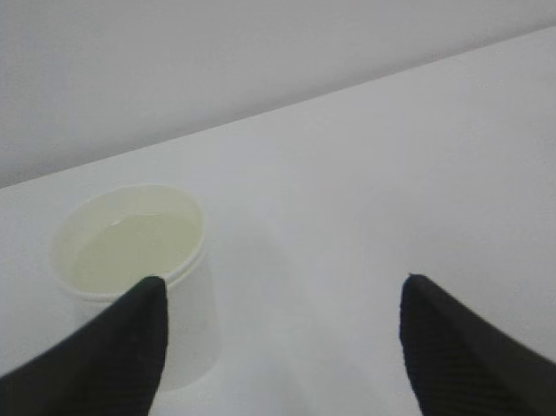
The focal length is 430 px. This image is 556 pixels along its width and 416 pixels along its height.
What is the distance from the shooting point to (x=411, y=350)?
107 mm

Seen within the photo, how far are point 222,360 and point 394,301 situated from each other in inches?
4.01

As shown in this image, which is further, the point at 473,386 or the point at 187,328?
the point at 187,328

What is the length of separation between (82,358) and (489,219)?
287 mm

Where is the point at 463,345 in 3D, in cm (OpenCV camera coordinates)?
(3.4, 2.5, 8.2)

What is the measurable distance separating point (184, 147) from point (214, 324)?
21.5cm

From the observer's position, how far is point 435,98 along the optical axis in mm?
456

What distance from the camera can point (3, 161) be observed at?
0.39 m

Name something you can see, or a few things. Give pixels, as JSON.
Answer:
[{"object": "cup", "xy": [174, 305]}]

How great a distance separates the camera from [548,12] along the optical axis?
0.61 m

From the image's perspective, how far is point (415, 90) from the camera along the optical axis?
475 millimetres

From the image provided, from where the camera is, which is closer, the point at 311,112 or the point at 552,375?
the point at 552,375

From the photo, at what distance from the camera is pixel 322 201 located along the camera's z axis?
33.4cm

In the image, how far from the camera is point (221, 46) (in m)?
0.42

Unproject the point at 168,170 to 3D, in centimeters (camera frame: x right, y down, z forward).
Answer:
(-9.7, -3.4, 38.7)

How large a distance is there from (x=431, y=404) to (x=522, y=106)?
41.5 centimetres

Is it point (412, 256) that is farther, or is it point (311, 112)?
point (311, 112)

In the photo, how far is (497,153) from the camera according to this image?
0.36 metres
